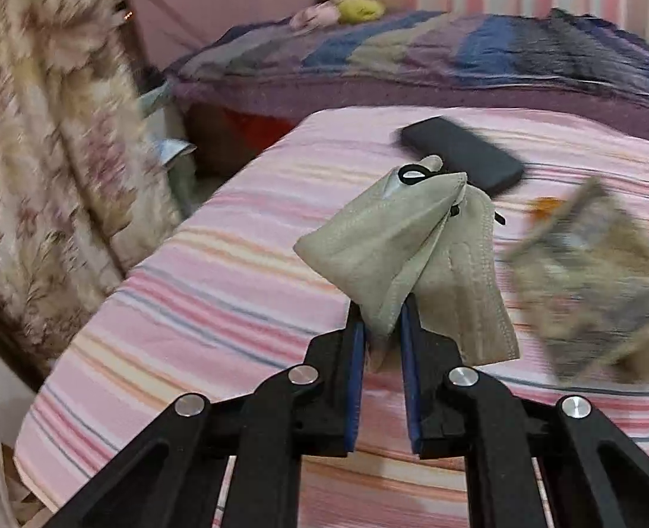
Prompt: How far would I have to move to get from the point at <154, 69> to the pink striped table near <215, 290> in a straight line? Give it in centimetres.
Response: 136.4

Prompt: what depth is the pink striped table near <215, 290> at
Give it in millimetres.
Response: 273

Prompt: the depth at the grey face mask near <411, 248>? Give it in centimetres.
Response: 12.3

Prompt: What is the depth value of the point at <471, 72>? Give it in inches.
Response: 29.6

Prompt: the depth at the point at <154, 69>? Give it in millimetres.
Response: 1215

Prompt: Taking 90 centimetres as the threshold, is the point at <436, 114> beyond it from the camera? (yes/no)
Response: No.

